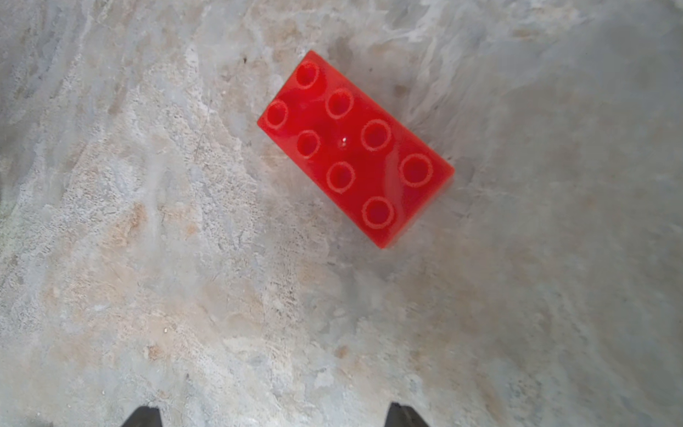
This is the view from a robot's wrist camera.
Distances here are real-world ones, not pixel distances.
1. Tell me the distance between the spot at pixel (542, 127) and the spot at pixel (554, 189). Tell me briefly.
It's about 0.019 metres.
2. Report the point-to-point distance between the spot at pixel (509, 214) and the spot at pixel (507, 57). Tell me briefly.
About 0.049 metres, straight-line.
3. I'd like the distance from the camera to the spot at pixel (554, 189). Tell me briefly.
Roughly 0.130 metres.
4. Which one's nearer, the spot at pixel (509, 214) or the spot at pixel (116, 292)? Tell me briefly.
Pretty sure it's the spot at pixel (509, 214).
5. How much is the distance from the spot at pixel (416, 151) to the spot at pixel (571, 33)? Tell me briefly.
Roughly 0.059 metres in a straight line.
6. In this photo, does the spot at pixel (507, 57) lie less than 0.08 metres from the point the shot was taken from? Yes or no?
No.
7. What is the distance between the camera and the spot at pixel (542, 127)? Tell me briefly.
I'd estimate 0.131 metres.
